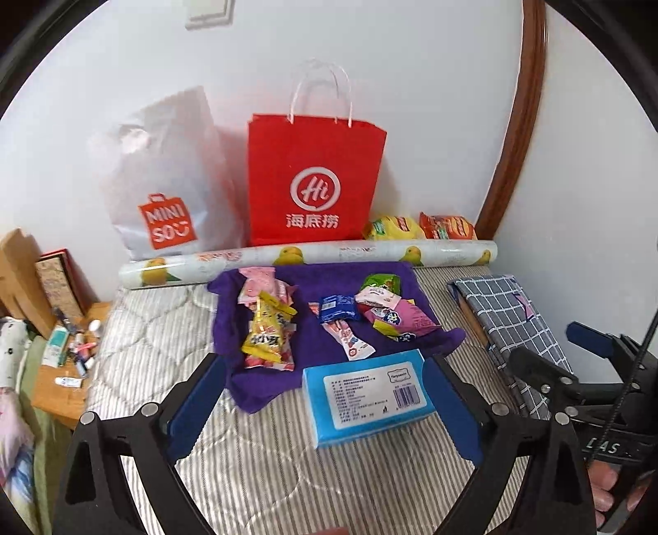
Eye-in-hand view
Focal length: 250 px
Of the patterned paper roll @ (x=308, y=257) and the red-and-white sachet @ (x=349, y=342), which lies nearer to the camera? Return JSON. -> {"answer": "red-and-white sachet"}
Please tell me the depth of the white plastic bag @ (x=164, y=185) as seen from the camera. Report lengths in mm. Roughly is fine. Return JSON. -> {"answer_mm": 305}
Checking: how far is the green packet @ (x=380, y=284) from the white plastic bag @ (x=164, y=185)? Report lengths in mm. Roughly is fine. Return JSON. -> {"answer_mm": 386}
The red paper bag @ (x=314, y=181) and the purple cloth @ (x=308, y=342): distance? Report lengths in mm. Roughly is fine. Return JSON. -> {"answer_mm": 260}
Tell me the distance from the viewpoint to the magenta packet @ (x=405, y=319). Report lengths in mm. Roughly is fine. Return JSON. -> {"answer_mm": 358}
Is the spot at (x=234, y=394) nearer than 200 mm to the camera or not? Return JSON. -> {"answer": false}
How far away from the viewer does the purple cloth @ (x=308, y=342) sit? Report lengths in mm. Roughly is fine. Return JSON. -> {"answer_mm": 370}
